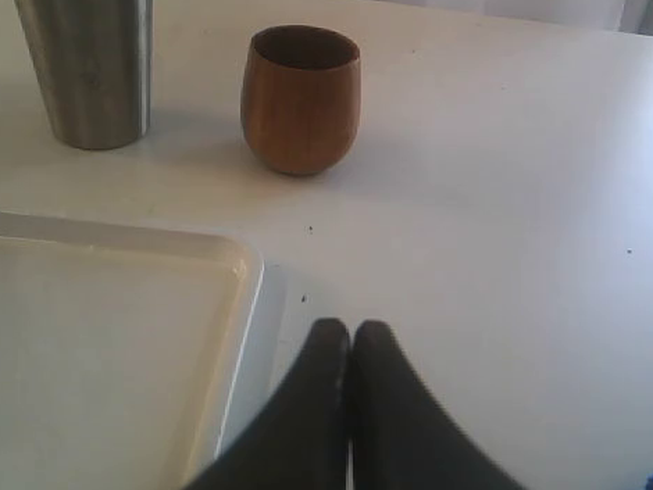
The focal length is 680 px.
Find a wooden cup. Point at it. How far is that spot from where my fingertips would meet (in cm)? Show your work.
Where the fingertips would meet: pixel (352, 396), depth ≈ 12.0 cm
Wooden cup: pixel (300, 95), depth ≈ 39.4 cm
Forward = object depth - fingertip depth = 39.4 - 12.0 = 27.4 cm
Right of the fingertips ≈ -2.6 cm
Down from the fingertips ≈ -9.7 cm
Total distance = √(forward² + right² + down²) = √(27.4² + (-2.6)² + (-9.7)²) = 29.2 cm
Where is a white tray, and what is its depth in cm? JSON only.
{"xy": [72, 347], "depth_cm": 31.2}
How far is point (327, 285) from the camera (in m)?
0.36
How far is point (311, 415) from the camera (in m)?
0.09
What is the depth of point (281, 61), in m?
0.43
